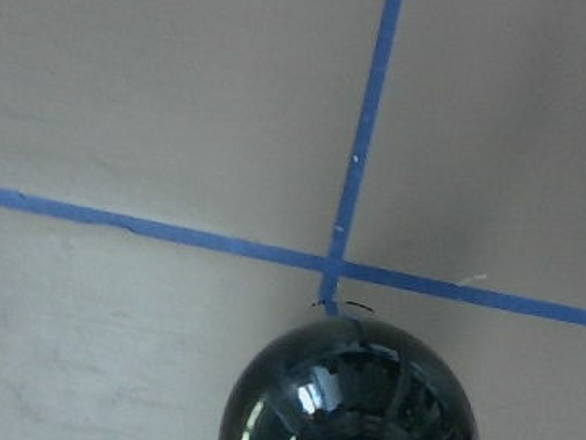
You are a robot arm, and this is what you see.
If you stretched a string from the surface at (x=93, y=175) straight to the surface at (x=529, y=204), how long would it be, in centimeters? 26.4
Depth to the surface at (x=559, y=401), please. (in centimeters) 46.6
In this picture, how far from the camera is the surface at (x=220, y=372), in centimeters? 45.9
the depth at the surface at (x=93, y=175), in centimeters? 45.1
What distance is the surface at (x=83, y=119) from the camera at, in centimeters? 44.9
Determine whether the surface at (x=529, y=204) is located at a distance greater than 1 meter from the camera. No
